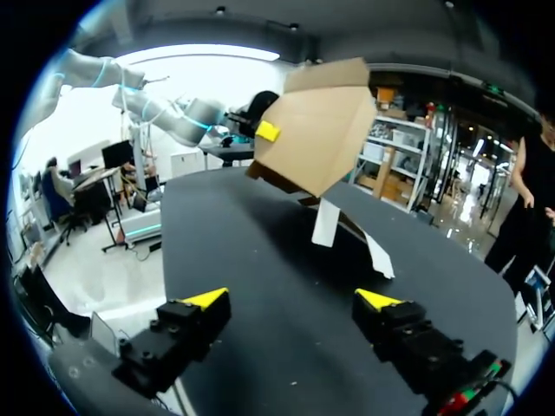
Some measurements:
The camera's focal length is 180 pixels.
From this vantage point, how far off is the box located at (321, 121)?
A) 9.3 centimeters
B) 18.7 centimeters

B

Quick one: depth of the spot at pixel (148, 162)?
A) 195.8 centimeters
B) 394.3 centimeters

A

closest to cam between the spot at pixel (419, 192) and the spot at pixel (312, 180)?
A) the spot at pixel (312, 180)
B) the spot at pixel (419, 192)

A

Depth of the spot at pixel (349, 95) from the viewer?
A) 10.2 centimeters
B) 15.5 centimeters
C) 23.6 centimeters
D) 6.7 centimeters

B

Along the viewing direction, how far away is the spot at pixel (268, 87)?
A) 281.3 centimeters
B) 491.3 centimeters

A

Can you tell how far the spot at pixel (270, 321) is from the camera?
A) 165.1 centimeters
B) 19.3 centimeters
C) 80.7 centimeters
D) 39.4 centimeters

B

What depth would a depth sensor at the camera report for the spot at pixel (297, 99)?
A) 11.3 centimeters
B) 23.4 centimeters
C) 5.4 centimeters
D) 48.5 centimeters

B

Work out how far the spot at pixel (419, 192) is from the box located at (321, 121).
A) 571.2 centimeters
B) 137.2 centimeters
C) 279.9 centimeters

C

